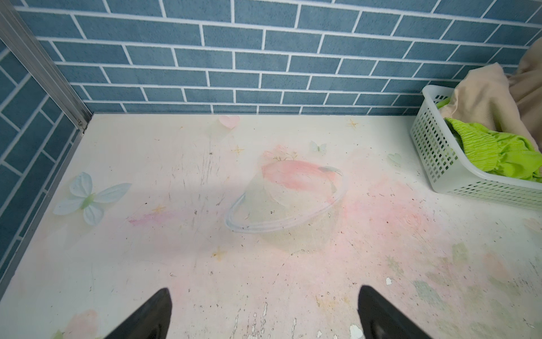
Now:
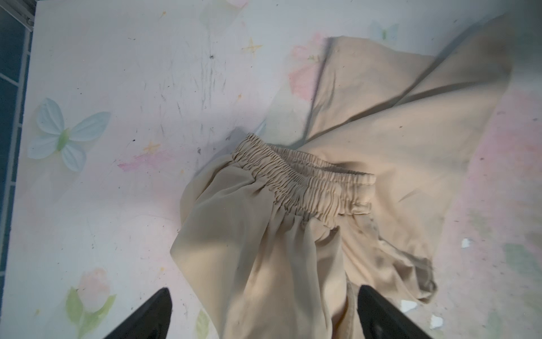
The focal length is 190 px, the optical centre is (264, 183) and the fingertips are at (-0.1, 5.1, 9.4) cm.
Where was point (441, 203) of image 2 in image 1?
[367, 251]
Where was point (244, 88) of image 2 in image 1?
[231, 173]
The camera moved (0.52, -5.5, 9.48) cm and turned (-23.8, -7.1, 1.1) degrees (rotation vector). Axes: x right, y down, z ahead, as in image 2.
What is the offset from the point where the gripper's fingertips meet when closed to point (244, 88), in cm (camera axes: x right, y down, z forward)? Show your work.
Same point in image 1: (231, 173)
Lens distortion: small
Without the rotation = (231, 173) rotated by (23.8, 7.1, -1.1) degrees = (252, 88)
Shift in x = 252 - 244 = 8 px, too small to triangulate
Depth by eye: about 26.6 cm
Right of the camera: about -2.8 cm
Down from the camera: about -12.4 cm
From the fingertips = (right, down, depth) - fingertips = (-2.8, -12.4, 26.6) - (-0.1, 5.1, 9.4) = (-2.7, -17.5, 17.2) cm
Would closing now pinch that exact spot? no
